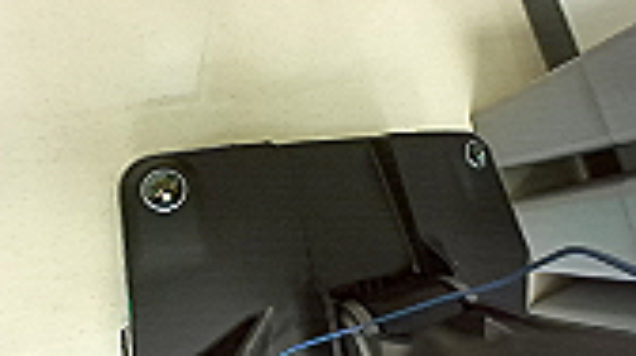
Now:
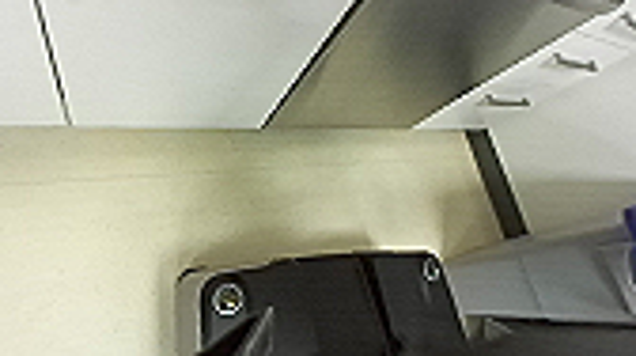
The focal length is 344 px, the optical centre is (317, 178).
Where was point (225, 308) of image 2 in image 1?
[158, 202]
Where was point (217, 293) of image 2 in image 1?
[146, 181]
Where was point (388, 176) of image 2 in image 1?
[414, 52]
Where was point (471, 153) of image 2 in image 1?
[526, 23]
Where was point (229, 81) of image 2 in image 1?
out of view
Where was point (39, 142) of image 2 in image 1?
out of view
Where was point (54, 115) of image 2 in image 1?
out of view
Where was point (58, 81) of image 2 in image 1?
out of view
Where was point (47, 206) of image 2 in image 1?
out of view
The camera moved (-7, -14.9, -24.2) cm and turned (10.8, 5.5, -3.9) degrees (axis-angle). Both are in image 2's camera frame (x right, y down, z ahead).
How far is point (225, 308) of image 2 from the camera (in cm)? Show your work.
Match in image 1: (158, 202)
Lens distortion: small
Corrected for the turn = (158, 202) rotated by (-10.8, -5.5, 3.9) degrees = (107, 259)
Parallax in x = 107 - 225 = -118 px
Pixels from centre = 107 - 317 = -210 px
Depth = (focal length * move right - pixels from centre * move ahead) / parallax = (344 * (-7) - (-210) * (-24.2)) / (-118) = (-2408 - 5082) / (-118) = -7490 / (-118) = 63.5 cm
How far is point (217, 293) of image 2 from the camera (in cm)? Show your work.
Match in image 1: (146, 181)
Lens distortion: small
Corrected for the turn = (146, 181) rotated by (-10.8, -5.5, 3.9) degrees = (97, 235)
Parallax in x = 97 - 217 = -120 px
Pixels from centre = 97 - 317 = -220 px
Depth = (focal length * move right - pixels from centre * move ahead) / parallax = (344 * (-7) - (-220) * (-24.2)) / (-120) = (-2408 - 5324) / (-120) = -7732 / (-120) = 64.4 cm
